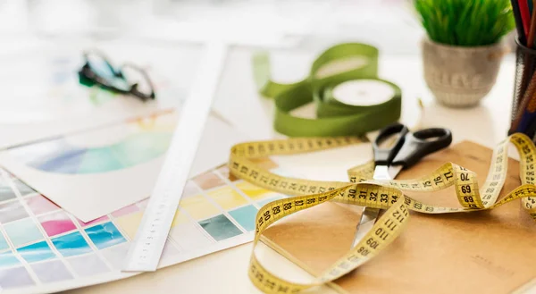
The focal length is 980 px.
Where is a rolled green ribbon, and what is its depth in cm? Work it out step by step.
Location: (324, 95)
Edge pixels: (260, 91), (401, 95)
Apparent size = √((401 − 260)² + (95 − 91)²) = 141 px
Real size ≈ 19.2 cm
Distance from the camera = focal length × real size ÷ apparent size = 980 × 19.2 ÷ 141 = 133.4 cm
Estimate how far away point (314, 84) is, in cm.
135.0
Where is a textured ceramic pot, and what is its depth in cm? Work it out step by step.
Location: (460, 71)
Edge pixels: (424, 72), (498, 71)
Apparent size = √((498 − 424)² + (72 − 71)²) = 74 px
Real size ≈ 9.7 cm
Distance from the camera = focal length × real size ÷ apparent size = 980 × 9.7 ÷ 74 = 128.5 cm
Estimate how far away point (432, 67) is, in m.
1.31
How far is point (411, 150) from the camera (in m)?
1.18
